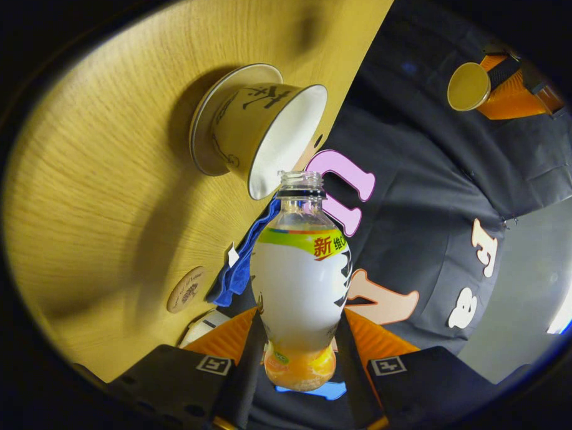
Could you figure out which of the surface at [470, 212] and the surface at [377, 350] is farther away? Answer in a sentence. The surface at [470, 212] sits farther back.
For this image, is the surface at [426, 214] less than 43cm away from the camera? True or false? false
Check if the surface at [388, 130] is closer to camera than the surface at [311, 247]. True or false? false
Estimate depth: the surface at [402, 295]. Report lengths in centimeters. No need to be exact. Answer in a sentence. It's about 59cm away.
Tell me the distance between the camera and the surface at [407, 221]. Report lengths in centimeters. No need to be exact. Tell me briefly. Roughly 66cm from the viewpoint.
